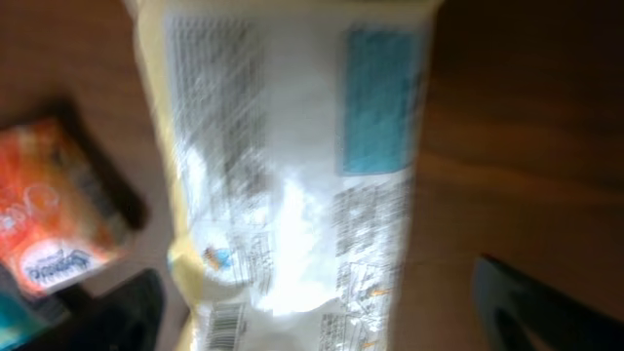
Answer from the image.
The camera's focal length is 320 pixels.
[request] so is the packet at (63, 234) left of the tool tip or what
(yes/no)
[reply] Yes.
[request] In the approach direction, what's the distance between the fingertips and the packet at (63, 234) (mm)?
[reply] Approx. 47mm.
